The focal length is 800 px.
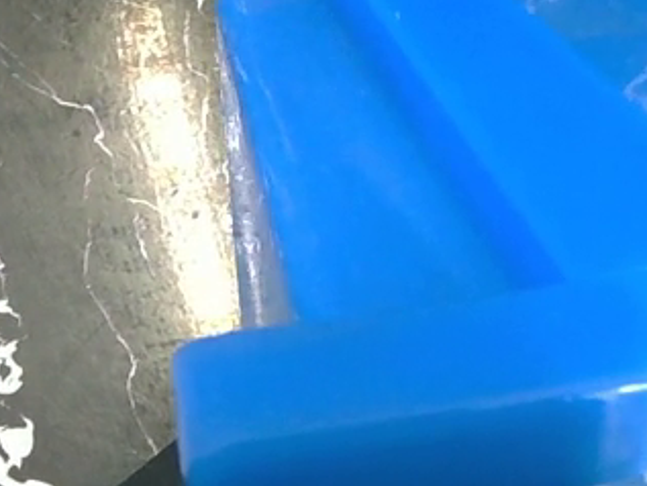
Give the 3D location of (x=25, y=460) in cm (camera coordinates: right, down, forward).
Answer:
(-11.9, 8.7, 31.1)

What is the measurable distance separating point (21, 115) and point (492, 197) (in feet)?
0.71

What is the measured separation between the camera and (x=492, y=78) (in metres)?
0.10

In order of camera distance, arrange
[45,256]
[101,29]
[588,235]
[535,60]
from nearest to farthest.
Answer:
[588,235] → [535,60] → [101,29] → [45,256]

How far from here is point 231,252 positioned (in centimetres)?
28.3

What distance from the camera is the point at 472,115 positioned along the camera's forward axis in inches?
3.48

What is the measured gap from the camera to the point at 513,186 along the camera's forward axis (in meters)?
0.08

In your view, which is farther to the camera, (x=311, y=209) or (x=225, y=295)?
(x=225, y=295)

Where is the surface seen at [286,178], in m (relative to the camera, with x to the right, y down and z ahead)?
(-0.004, -0.007, 0.087)

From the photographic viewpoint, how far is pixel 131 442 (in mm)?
311

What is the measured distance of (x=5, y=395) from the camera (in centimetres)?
29.8

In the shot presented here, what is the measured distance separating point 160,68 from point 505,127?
0.621 feet

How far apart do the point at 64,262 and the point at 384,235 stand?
0.739ft

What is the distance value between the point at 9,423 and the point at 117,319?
6.5cm

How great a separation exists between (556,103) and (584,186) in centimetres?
1.9

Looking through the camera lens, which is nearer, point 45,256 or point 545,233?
point 545,233

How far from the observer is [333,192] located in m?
0.08

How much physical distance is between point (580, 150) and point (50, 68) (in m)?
0.21

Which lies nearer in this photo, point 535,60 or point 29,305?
point 535,60

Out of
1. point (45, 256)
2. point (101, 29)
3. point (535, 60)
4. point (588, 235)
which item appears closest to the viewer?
point (588, 235)

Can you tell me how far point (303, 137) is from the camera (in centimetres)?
9.4

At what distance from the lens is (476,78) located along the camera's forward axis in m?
0.10

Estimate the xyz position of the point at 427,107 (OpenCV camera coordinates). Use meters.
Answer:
(0.012, -0.016, 0.093)
